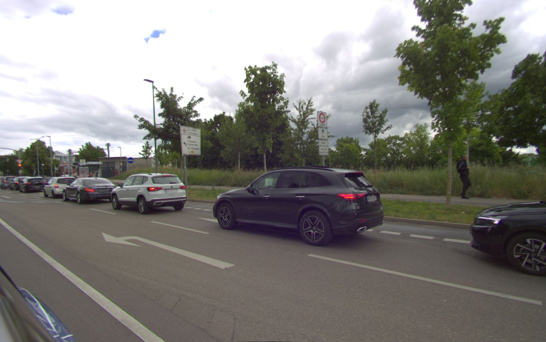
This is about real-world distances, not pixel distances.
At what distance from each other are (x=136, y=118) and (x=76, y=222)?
34.8 ft

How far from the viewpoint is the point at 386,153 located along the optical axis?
163 feet

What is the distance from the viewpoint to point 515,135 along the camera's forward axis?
16136 mm

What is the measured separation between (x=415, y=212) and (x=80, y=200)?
16.0m

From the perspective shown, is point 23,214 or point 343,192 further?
point 23,214

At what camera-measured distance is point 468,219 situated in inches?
312

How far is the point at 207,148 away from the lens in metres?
19.9

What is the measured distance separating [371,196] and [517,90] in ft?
52.1

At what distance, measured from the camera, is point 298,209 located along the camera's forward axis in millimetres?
6215

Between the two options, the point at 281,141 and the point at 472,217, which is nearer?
the point at 472,217

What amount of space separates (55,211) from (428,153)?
261 ft

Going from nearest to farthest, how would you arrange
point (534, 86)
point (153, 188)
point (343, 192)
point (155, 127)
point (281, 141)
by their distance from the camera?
point (343, 192), point (153, 188), point (534, 86), point (155, 127), point (281, 141)

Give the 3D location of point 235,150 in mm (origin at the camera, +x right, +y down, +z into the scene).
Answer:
(-3382, -1929, 29170)

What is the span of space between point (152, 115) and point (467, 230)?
19.9 metres

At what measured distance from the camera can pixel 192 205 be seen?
47.4 ft

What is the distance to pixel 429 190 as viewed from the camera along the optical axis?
553 inches

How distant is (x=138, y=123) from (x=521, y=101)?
878 inches

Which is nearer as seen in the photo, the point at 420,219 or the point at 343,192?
the point at 343,192

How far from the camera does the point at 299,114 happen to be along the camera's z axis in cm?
2354

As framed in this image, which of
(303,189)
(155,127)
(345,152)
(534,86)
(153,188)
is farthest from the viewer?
(345,152)

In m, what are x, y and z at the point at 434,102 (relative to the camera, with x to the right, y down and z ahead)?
(5.48, -2.17, 9.41)

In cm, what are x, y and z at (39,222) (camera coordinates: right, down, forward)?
(-791, 176, 980)

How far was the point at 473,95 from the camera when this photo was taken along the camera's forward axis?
8676 millimetres
